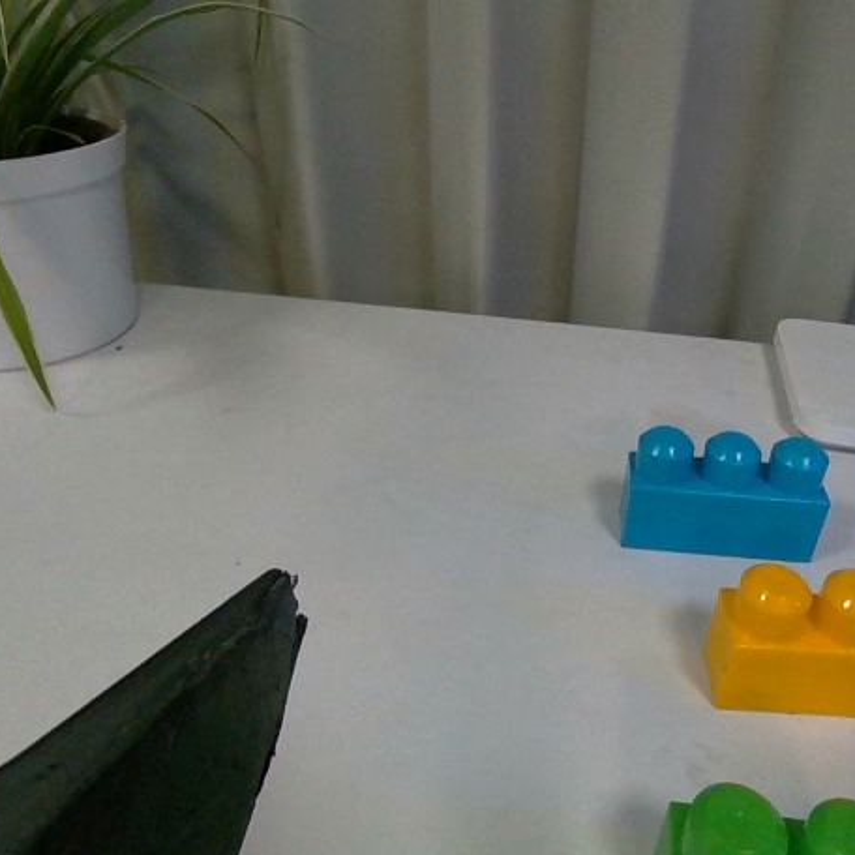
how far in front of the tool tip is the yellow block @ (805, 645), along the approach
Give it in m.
0.132 m
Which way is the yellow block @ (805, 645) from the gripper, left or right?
Right
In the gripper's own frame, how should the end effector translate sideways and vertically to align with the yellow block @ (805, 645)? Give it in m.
Right by 0.095 m and down by 0.137 m
